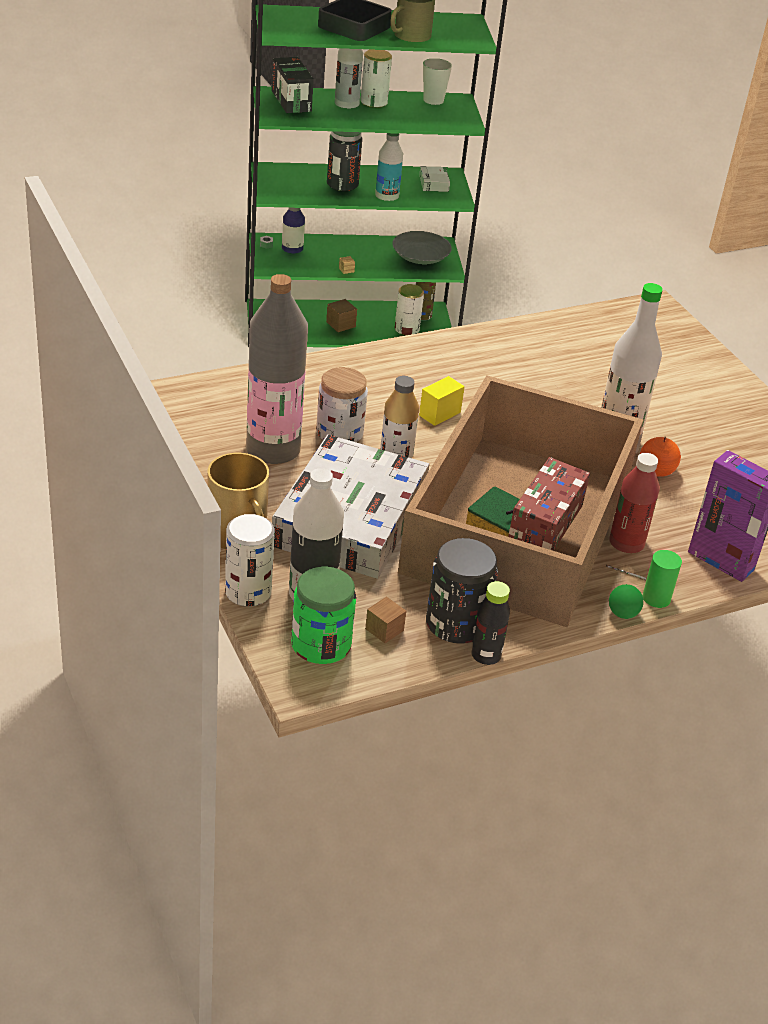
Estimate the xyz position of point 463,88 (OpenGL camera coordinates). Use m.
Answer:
(0.276, 1.472, -5.097)

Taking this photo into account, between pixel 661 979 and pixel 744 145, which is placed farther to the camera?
pixel 744 145

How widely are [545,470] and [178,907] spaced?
0.863 meters

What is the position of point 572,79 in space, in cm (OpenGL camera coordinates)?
(67.3, 154.5, -523.8)

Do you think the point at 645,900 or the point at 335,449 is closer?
the point at 335,449

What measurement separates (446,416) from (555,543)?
1.329ft

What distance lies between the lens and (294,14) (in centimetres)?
337.8

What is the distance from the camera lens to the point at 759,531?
214.4 centimetres

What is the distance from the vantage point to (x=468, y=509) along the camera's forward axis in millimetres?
2215

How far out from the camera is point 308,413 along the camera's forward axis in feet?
8.006

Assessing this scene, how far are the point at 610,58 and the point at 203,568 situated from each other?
13.992 ft

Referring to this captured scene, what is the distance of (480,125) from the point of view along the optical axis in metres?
3.469

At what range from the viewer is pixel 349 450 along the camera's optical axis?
227.5 centimetres

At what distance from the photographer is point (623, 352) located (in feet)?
7.574

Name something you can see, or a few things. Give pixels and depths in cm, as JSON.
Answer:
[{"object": "bottle", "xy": [636, 362], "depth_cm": 230.1}]

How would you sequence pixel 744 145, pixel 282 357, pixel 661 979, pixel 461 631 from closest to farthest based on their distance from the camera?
1. pixel 461 631
2. pixel 282 357
3. pixel 661 979
4. pixel 744 145

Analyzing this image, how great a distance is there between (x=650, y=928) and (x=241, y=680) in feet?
2.951

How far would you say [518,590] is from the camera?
2.088 m
